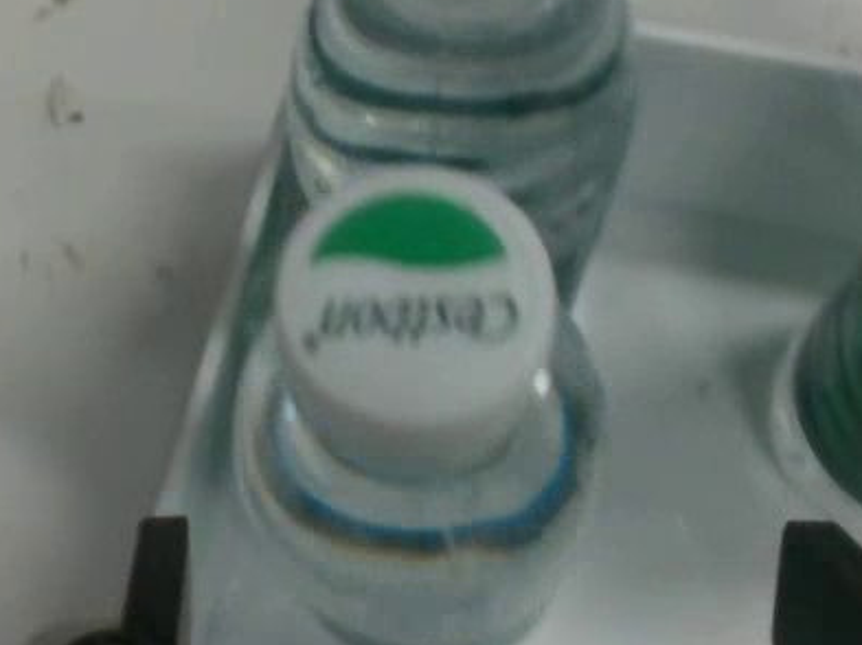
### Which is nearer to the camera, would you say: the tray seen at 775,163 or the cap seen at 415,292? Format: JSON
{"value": "cap"}

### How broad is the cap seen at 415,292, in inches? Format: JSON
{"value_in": 1.2}

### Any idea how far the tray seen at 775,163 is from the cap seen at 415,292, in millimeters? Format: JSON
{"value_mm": 191}

